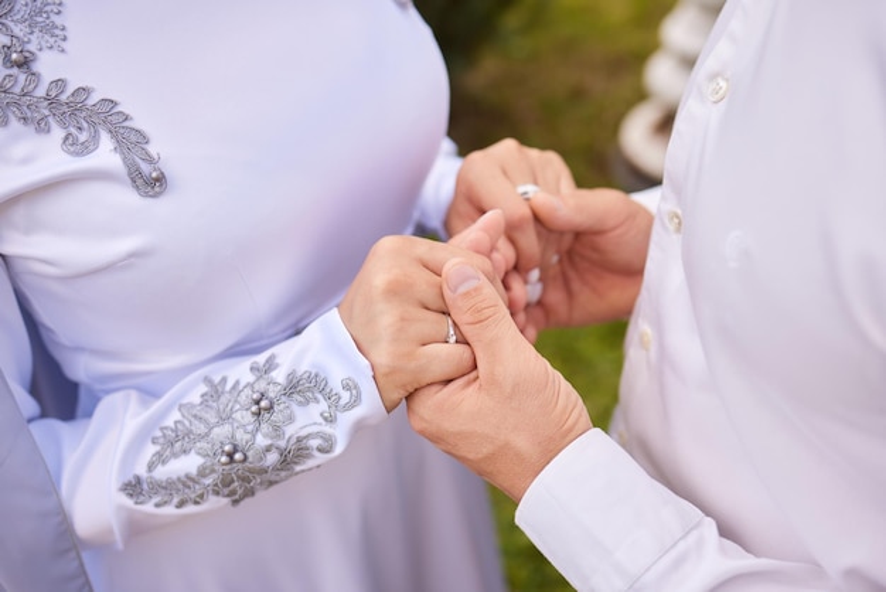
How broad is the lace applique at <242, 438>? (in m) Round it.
0.08 m.
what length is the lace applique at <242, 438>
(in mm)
175 mm.
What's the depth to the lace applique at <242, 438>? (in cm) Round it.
94 cm.
